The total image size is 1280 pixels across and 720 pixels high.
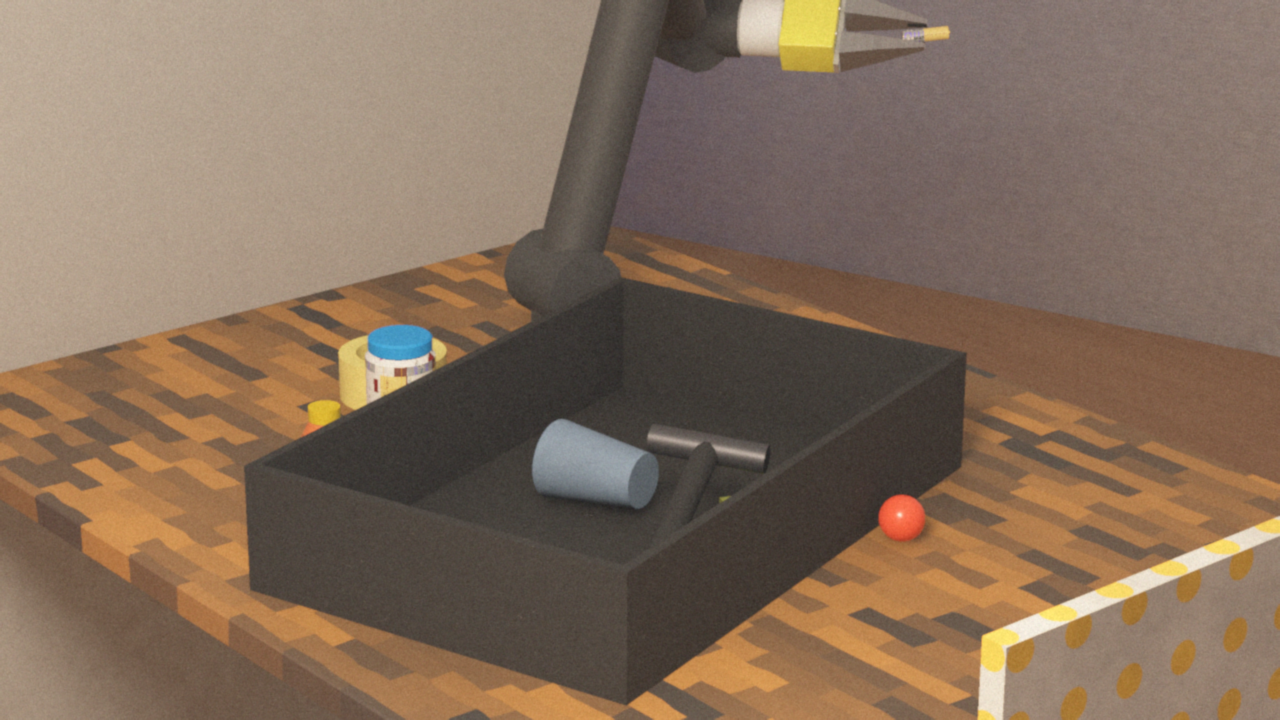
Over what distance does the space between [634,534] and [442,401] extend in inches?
9.08

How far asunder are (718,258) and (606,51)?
247.8 cm

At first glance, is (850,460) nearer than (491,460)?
Yes

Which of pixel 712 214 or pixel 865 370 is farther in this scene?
pixel 712 214

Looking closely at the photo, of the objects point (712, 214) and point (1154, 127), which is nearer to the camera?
point (1154, 127)

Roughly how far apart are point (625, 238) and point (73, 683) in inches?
32.96

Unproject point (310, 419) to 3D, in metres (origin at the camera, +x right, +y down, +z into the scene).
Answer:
(-0.306, 0.055, 2.715)

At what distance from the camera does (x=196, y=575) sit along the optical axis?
8.619ft

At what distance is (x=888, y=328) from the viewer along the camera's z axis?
16.733 ft

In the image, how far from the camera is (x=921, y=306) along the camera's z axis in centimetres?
520.6

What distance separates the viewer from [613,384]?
9.966 feet

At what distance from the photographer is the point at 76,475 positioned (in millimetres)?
2839

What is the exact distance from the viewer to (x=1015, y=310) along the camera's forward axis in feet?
17.024

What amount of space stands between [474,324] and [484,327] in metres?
0.015

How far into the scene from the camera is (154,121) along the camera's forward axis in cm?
313.1

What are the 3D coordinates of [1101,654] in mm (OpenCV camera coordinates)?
(289, 184, 1830)

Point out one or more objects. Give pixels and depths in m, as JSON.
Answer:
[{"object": "ball", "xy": [901, 518], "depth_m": 2.677}]

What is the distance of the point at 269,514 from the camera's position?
8.389ft
